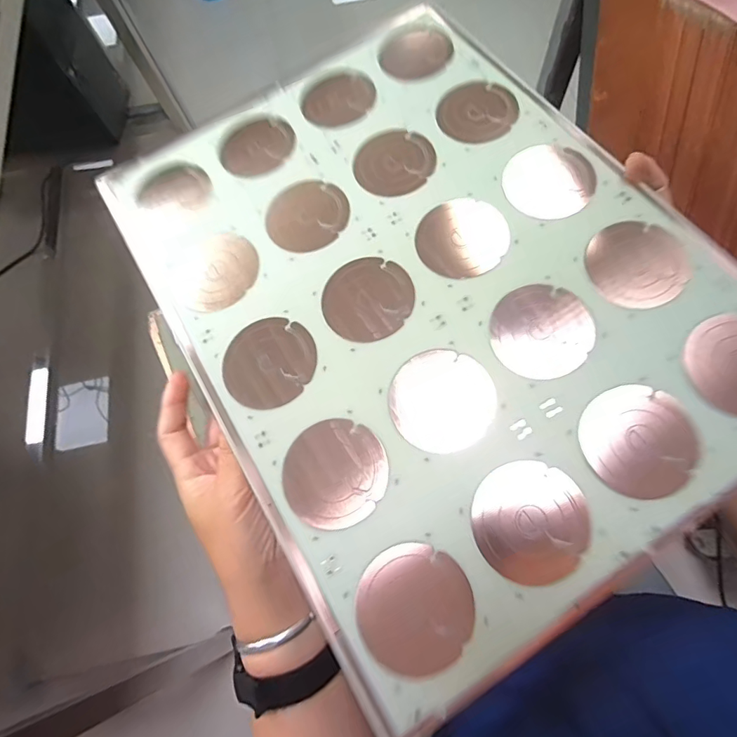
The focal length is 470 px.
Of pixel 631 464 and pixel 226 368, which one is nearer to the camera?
pixel 631 464

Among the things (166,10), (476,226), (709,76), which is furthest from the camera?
(166,10)

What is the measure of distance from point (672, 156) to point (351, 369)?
2.124 feet

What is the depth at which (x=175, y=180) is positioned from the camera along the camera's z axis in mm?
394

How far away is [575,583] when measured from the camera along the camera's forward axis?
0.827ft

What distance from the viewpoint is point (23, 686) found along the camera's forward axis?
0.779m

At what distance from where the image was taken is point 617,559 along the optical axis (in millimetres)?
252

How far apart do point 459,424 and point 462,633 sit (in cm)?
11.3

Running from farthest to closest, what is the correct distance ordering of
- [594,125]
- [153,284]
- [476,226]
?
[594,125], [153,284], [476,226]

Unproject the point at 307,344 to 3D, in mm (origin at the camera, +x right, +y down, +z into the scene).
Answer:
(-40, -17, 325)

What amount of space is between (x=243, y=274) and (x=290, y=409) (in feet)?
0.363

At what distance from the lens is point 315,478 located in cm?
29.7

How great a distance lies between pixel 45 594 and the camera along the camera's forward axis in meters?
0.849

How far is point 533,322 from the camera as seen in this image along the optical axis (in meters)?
0.299

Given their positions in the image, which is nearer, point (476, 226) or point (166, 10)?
point (476, 226)

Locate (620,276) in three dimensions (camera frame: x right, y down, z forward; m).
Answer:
(0.168, -0.061, 0.298)

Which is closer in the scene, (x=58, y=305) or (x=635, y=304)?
(x=635, y=304)

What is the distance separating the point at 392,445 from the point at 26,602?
32.77 inches

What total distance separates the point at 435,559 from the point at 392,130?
0.315 m

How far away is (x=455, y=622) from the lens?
0.852 feet

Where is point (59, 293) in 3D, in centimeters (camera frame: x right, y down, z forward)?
(-68.3, -17.1, 110.8)

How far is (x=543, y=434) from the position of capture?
0.277m

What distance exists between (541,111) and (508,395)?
22.8cm
